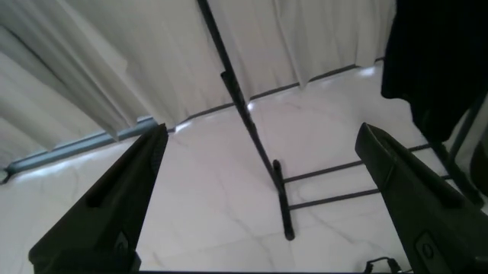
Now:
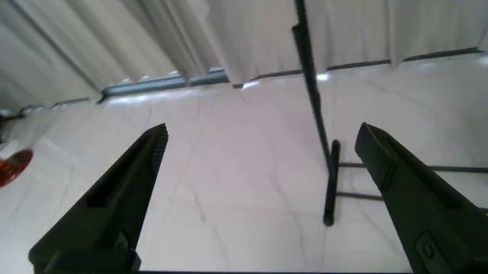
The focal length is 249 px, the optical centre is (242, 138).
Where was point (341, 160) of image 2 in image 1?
[284, 177]
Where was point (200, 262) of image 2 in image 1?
out of view
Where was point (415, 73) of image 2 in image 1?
[320, 90]
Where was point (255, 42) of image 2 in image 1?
[178, 86]
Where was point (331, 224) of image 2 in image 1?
[293, 237]
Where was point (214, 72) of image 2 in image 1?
[143, 121]
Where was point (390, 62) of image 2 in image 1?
[299, 84]
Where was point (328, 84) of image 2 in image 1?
[255, 112]
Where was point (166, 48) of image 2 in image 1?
[85, 107]
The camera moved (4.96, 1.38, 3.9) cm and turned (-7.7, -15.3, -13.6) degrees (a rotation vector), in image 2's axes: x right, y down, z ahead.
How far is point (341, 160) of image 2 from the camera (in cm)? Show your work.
Match in image 1: (284, 177)
Lens distortion: small
Without the rotation = (284, 177) rotated by (7.7, 15.3, 13.6) degrees = (348, 163)
Shift in x = 348 - 341 = 7 px, too small to triangulate
Estimated depth ≈ 115.0 cm
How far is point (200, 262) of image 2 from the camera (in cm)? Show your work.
Match in image 1: out of view, so can't triangulate
Estimated depth ≈ 107.8 cm
